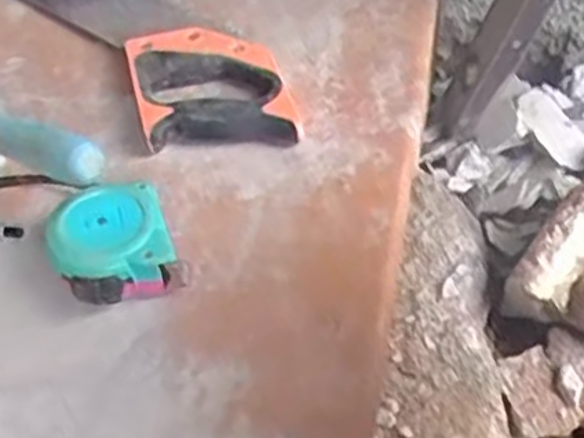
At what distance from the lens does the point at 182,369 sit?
0.529 meters

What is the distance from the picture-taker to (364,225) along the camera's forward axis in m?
0.603

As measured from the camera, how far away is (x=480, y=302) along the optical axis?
705mm

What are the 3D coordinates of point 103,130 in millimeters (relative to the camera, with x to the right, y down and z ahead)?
(-143, -68, 678)

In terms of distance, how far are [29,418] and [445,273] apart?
347 mm

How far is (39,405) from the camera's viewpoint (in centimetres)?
51.9

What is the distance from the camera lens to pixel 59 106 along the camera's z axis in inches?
27.51

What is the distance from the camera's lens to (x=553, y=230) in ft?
2.263

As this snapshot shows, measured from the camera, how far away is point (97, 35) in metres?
0.752

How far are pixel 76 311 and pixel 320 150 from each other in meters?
0.209

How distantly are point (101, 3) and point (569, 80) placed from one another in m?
0.451

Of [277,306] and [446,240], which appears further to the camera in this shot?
[446,240]

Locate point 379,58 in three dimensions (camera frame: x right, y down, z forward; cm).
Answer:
(7.1, -13.0, 71.5)

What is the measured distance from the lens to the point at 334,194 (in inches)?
24.49

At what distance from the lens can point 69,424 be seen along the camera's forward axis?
0.512 meters

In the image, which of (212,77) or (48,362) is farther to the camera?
(212,77)

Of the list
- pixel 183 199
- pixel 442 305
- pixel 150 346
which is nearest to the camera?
pixel 150 346

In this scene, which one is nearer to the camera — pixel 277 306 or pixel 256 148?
pixel 277 306

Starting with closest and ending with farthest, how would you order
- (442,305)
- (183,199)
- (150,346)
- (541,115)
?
(150,346)
(183,199)
(442,305)
(541,115)

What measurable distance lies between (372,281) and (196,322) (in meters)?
0.114

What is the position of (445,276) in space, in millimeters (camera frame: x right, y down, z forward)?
(124, 46, 715)

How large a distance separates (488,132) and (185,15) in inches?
12.23

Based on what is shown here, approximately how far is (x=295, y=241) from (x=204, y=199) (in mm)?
81
